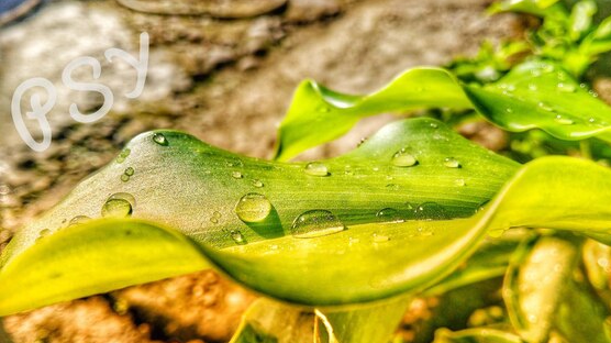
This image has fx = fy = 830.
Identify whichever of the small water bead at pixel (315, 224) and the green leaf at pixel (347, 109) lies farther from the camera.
the green leaf

